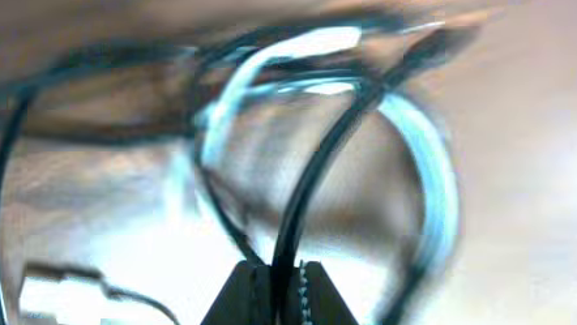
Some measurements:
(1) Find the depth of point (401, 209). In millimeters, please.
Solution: 191 mm
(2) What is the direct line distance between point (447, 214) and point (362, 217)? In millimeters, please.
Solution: 44 mm
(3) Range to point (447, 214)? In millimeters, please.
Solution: 199 mm
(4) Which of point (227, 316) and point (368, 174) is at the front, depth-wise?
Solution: Point (227, 316)
